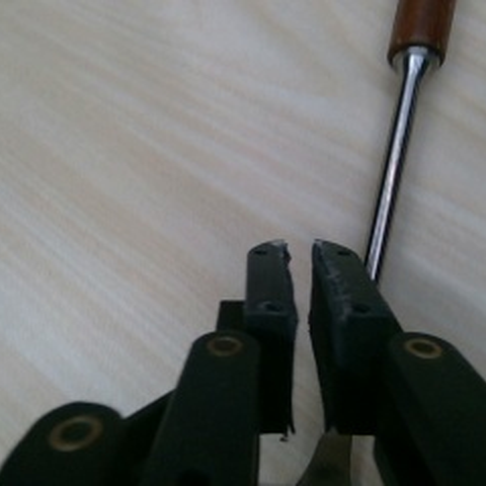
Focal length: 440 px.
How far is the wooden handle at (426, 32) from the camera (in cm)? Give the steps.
Actual span ≈ 1.6 cm
Endpoints: (393, 32), (448, 32)
Span in pixels = 448 - 393 = 55 px
Depth = focal length · actual span / span in pixels = 440 · 1.6 / 55 = 12.8 cm
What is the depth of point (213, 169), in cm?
14.8
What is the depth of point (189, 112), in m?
0.15
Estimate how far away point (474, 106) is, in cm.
14.0
